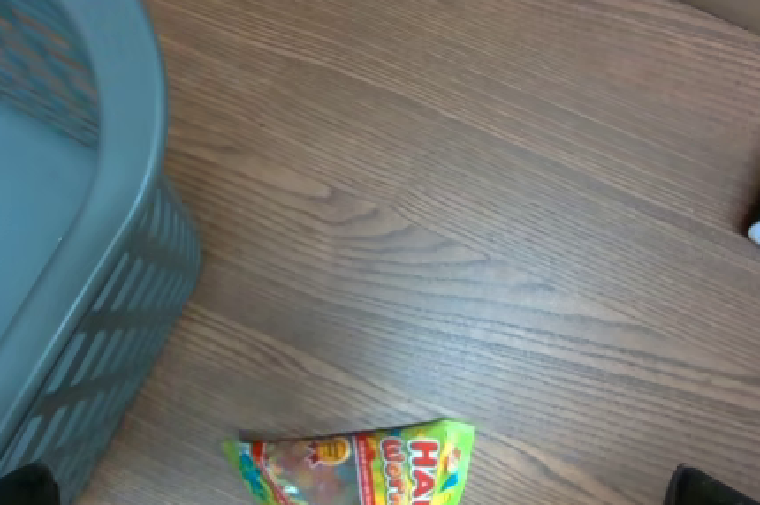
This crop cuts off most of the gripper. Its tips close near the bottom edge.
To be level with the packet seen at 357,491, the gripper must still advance 22 cm.
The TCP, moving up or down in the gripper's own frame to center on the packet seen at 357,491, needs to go 22 cm down.
